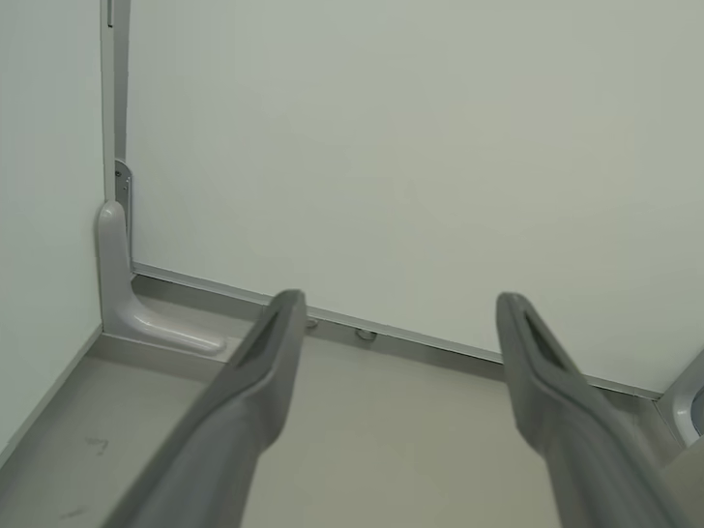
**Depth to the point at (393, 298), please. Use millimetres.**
roughly 728 millimetres

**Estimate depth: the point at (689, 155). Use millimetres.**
roughly 571 millimetres

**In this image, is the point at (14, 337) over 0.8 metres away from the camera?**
nope

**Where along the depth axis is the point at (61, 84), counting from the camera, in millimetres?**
roughly 399 millimetres

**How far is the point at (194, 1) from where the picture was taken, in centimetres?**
roughly 52.3 centimetres

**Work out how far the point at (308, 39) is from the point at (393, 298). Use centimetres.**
roughly 37.8 centimetres

